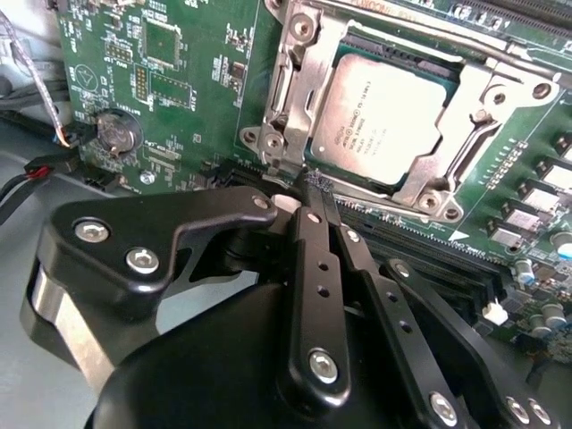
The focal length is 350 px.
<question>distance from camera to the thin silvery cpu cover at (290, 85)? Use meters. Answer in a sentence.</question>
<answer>The camera sees the thin silvery cpu cover at (290, 85) at a depth of 0.133 meters.</answer>
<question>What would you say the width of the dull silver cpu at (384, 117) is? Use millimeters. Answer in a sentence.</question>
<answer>The real-world width of the dull silver cpu at (384, 117) is close to 44 millimeters.</answer>
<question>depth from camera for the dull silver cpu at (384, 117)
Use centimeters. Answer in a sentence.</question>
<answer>Seen from the camera, the dull silver cpu at (384, 117) lies at a depth of 12.8 centimeters.</answer>
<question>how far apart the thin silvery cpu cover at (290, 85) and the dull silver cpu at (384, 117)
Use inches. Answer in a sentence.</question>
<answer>Between the thin silvery cpu cover at (290, 85) and the dull silver cpu at (384, 117), the distance is 1.5 inches.</answer>
